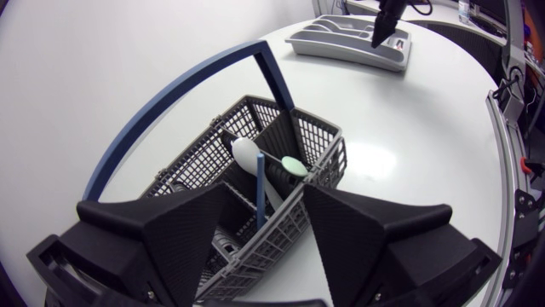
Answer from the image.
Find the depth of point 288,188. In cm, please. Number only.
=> 20.0
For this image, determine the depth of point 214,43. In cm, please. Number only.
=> 65.4
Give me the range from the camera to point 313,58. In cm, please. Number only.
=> 51.5
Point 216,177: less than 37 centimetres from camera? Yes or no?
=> Yes.
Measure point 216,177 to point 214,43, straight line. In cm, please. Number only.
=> 63.3
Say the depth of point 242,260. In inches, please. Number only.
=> 5.1
